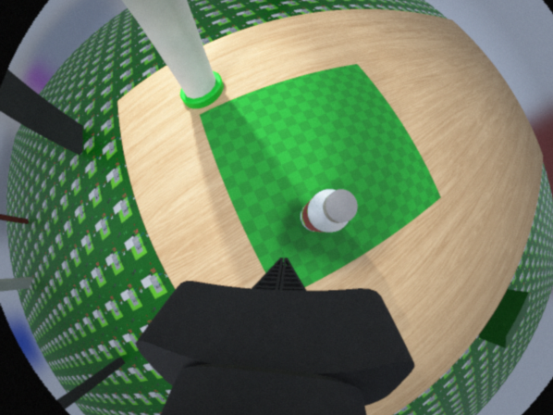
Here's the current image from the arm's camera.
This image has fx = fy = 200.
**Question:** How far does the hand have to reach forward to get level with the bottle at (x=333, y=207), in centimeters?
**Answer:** 1.8 cm or so.

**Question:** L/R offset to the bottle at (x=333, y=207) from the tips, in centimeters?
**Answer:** 4.3 cm right, approximately.

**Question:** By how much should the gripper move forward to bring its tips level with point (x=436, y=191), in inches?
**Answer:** Close to 7.1 in.

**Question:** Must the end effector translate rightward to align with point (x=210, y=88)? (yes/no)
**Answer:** no

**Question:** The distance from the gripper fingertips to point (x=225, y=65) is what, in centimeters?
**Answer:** Close to 41.0 cm.

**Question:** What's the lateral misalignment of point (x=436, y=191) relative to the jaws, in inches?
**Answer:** 11.7 in right, roughly.

